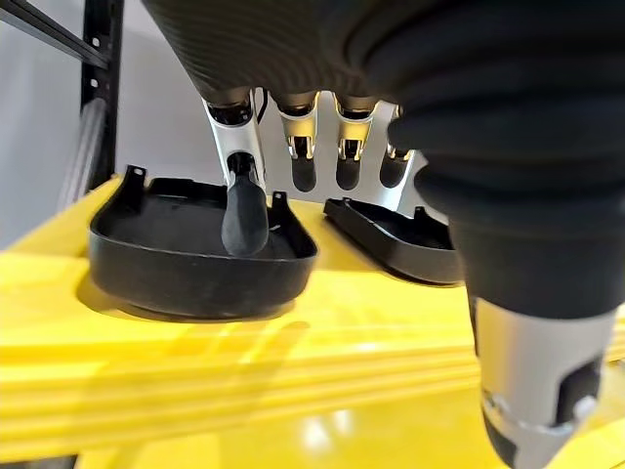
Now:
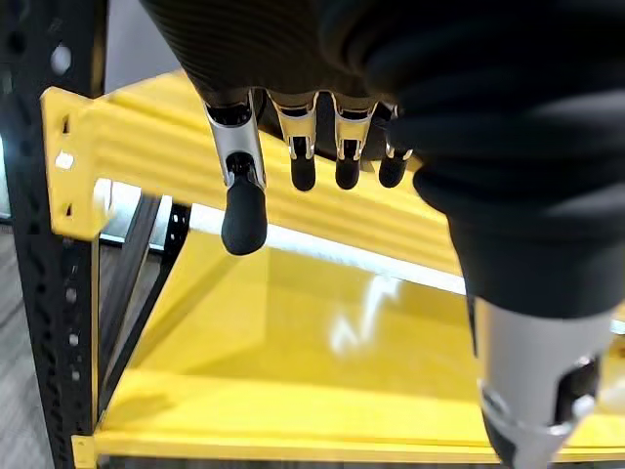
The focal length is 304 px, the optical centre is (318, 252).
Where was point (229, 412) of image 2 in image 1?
out of view
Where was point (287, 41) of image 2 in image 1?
on the gripper
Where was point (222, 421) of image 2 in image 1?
out of view
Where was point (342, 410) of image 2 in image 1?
out of view
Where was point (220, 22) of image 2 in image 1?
on the gripper
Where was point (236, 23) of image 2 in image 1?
on the gripper
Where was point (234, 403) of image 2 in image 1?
out of view
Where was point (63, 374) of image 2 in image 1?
out of view
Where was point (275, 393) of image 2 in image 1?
out of view
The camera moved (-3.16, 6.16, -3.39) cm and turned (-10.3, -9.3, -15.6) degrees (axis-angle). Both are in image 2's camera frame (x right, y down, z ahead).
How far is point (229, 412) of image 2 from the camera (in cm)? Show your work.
In image 1: out of view, so can't triangulate
Depth by eye ~ 38.2 cm
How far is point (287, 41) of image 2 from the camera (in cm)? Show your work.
In image 1: it moves with the camera, so can't triangulate
Depth by eye ~ 6.5 cm
